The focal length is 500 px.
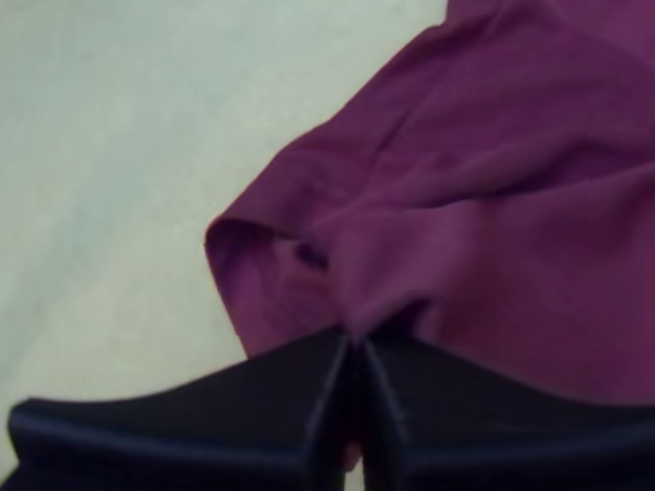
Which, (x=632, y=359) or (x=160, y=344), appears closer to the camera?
(x=632, y=359)

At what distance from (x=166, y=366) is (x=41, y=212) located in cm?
10.3

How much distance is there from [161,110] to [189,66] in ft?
0.074

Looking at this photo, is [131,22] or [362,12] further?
[131,22]

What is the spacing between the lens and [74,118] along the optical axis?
216 millimetres

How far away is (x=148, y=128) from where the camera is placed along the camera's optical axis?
202 mm

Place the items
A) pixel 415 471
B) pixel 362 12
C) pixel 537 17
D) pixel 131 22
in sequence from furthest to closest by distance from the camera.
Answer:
1. pixel 131 22
2. pixel 362 12
3. pixel 537 17
4. pixel 415 471

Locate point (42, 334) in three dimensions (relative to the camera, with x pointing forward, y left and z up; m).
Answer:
(0.200, 0.132, -0.044)

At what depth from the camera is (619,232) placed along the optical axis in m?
0.139

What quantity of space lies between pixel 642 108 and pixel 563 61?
0.114 ft

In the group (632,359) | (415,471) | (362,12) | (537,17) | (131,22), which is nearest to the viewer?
(415,471)

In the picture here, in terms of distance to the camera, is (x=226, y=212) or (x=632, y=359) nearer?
(x=632, y=359)

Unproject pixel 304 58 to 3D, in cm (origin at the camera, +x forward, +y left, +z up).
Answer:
(18.8, 1.0, 7.5)

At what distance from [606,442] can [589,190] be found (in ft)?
0.423

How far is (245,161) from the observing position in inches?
7.35

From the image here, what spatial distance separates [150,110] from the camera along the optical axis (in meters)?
0.203

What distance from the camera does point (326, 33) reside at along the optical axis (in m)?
0.188

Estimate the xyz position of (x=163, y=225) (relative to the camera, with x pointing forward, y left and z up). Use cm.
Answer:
(19.1, 6.6, 0.7)

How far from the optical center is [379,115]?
0.558 ft

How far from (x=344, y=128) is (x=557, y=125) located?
7.5 centimetres

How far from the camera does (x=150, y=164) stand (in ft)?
0.650

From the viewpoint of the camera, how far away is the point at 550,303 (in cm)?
13.8
